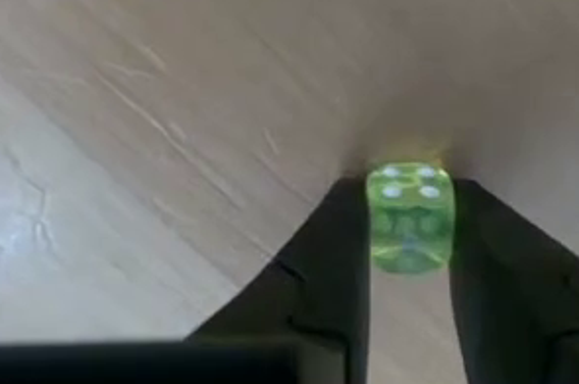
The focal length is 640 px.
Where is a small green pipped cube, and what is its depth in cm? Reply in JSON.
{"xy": [409, 185], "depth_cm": 10.2}
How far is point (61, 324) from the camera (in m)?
0.120
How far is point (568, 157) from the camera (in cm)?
10.3
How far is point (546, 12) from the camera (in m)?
0.094
